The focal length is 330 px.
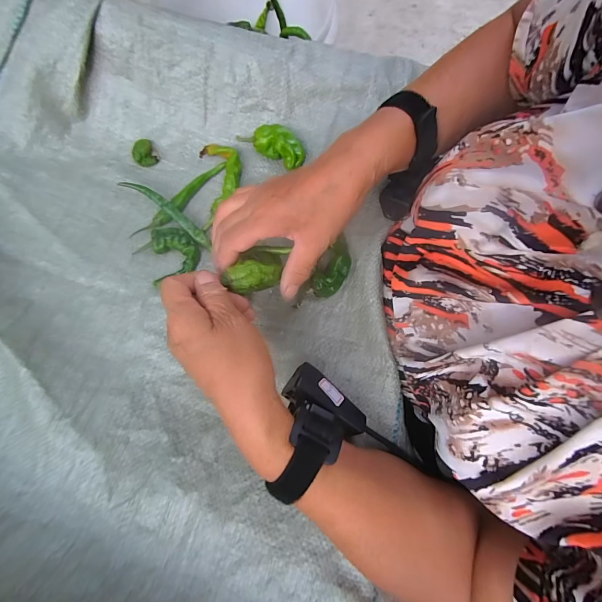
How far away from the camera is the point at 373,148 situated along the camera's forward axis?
0.263 metres

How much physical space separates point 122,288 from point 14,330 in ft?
0.318

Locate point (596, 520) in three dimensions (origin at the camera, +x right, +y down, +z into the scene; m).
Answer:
(0.147, 0.109, 0.166)

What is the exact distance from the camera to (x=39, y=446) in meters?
0.297

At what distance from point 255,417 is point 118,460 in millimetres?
172

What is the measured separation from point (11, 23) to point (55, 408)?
372 millimetres

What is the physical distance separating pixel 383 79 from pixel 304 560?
0.495 m

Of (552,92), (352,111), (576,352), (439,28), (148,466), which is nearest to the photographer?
(576,352)

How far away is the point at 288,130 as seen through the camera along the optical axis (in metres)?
0.387

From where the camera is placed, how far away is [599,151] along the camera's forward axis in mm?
157

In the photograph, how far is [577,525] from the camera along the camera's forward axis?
0.570ft

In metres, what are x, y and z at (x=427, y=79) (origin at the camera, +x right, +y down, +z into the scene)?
(0.107, -0.187, 0.281)

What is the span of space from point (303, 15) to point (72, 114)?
39.1 cm

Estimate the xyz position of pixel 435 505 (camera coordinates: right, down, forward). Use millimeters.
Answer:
(97, 148, 241)

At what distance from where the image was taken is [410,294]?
0.281 metres

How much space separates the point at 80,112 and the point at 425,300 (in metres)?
0.425

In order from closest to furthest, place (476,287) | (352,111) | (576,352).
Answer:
(576,352) → (476,287) → (352,111)

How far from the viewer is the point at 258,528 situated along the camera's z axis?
0.276 m

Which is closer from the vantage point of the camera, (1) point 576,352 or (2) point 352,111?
(1) point 576,352

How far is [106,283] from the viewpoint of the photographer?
0.354 metres

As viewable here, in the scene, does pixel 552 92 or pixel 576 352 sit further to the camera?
pixel 552 92

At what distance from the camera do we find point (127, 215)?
38.1 cm

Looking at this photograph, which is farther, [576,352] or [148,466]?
[148,466]
